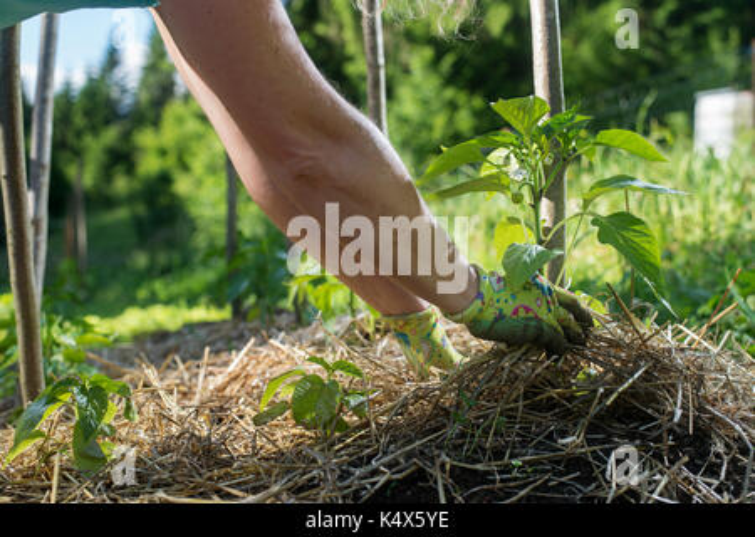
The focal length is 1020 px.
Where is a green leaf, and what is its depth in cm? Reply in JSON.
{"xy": [624, 185], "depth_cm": 113.9}
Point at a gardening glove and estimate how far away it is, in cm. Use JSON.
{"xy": [525, 312], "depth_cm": 114.7}
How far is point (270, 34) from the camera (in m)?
1.038
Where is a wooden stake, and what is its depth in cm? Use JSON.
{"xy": [42, 145], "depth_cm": 151.8}
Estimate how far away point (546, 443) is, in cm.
109.3
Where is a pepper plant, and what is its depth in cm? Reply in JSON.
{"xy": [534, 173], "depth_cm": 116.8}
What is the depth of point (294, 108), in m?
1.052
